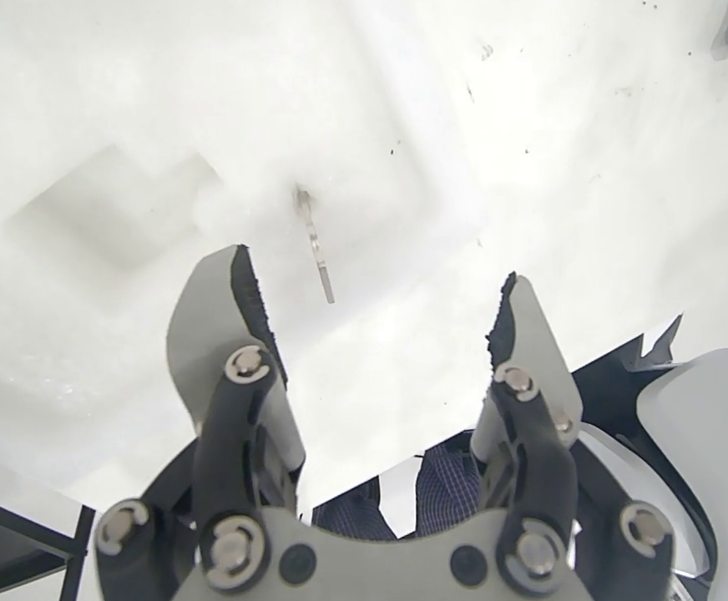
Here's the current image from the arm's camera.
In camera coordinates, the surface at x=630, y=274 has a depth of 9.8 in.
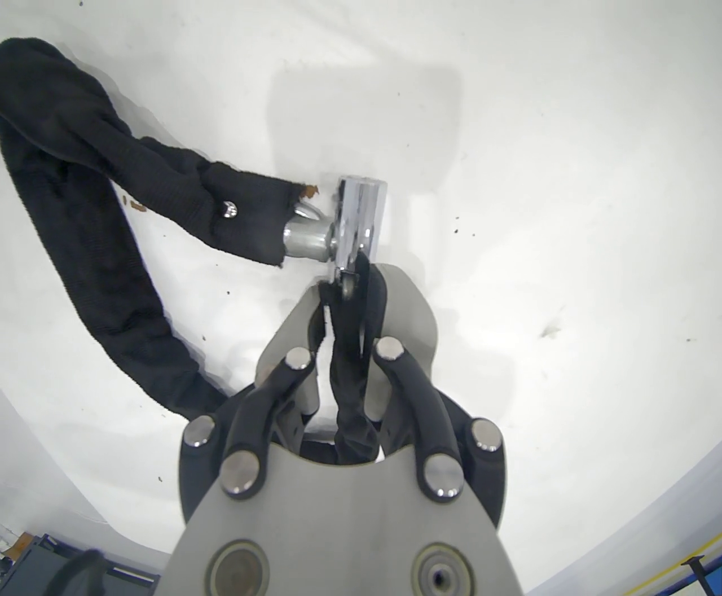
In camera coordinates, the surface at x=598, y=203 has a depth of 3.9 in.
